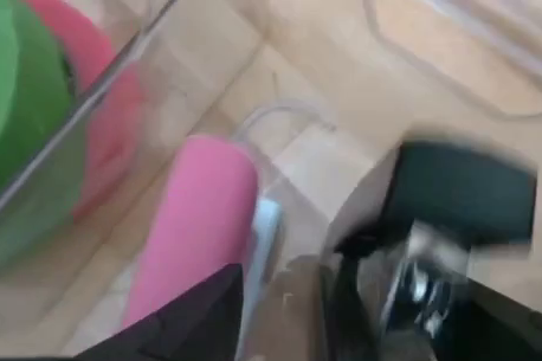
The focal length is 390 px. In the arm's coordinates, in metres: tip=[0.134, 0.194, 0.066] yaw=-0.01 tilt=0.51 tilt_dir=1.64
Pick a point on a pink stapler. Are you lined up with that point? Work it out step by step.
Pink stapler: pixel (193, 229)
Spot straight below the gripper: (325, 275)
Error right in the picture: about -0.041 m
Error up in the picture: about 0.015 m
Picture right, in the arm's axes = (cos(yaw), sin(yaw)) = (cos(-0.01), sin(-0.01)) = (1.000, -0.010)
Picture up, in the arm's axes = (-sin(yaw), cos(yaw)) = (0.010, 1.000)
Move = error right * picture right + error up * picture up = -0.041 * (1.000, -0.010) + 0.015 * (0.010, 1.000) = (-0.041, 0.015) m
Goal = tip + move = (0.134, 0.194) + (-0.041, 0.015) = (0.093, 0.209) m
Distance to move = sqrt((-0.041)^2 + 0.015^2) = 0.044 m
Lined up (within 0.02 m)? 0.044 >= 0.02, so no
